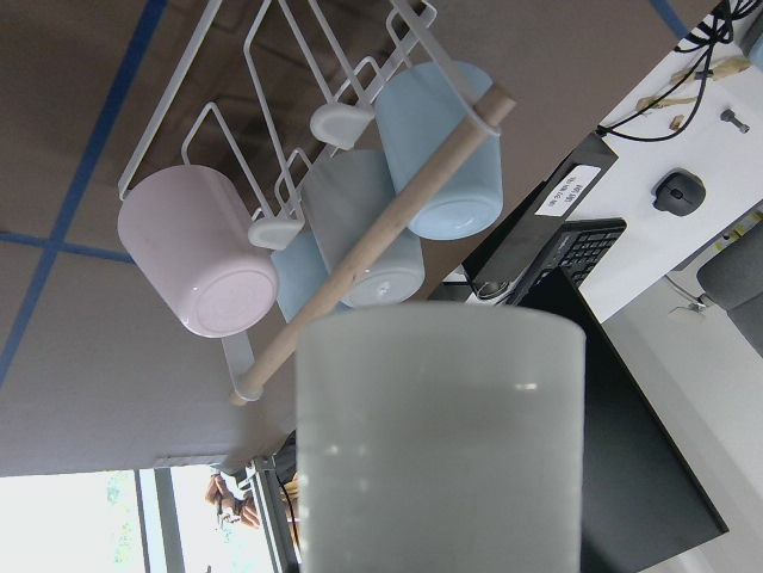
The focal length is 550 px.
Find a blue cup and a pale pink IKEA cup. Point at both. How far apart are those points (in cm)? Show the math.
Blue cup: at (420, 110), depth ≈ 30.3 cm
Pale pink IKEA cup: at (184, 221), depth ≈ 29.4 cm
Offset across the image ≈ 14.1 cm
Depth offset = 30.3 − 29.4 = 0.9 cm
Total distance = √(offset across the image² + depth offset²) = √(14.1² + 0.9²) = 14.1 cm
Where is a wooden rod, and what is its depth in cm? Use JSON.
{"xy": [494, 106], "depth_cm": 23.5}
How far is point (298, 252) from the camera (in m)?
0.389
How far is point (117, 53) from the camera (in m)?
0.332
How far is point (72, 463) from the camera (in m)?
0.683
